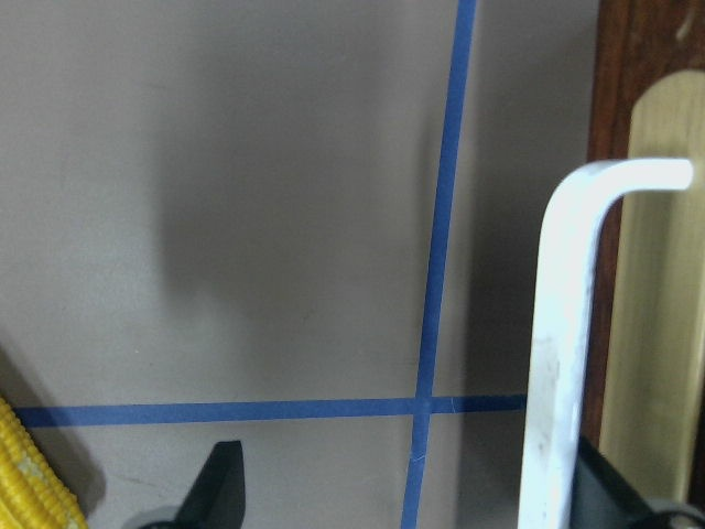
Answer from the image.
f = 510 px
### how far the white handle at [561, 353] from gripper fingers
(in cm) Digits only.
6.2

